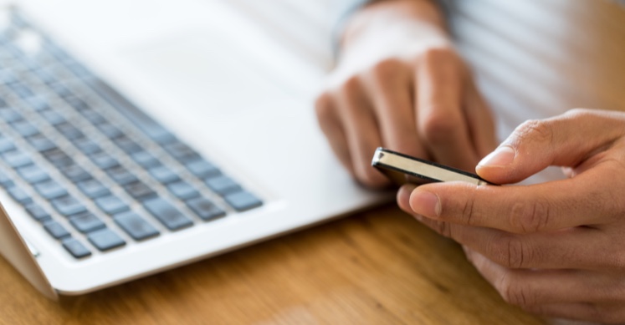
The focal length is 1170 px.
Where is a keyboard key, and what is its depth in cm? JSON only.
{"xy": [167, 214], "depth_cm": 59.8}
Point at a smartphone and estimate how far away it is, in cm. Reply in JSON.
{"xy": [418, 170], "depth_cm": 52.1}
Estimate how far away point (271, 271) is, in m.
0.598
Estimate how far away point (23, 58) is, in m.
0.735
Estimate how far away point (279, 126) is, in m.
0.704
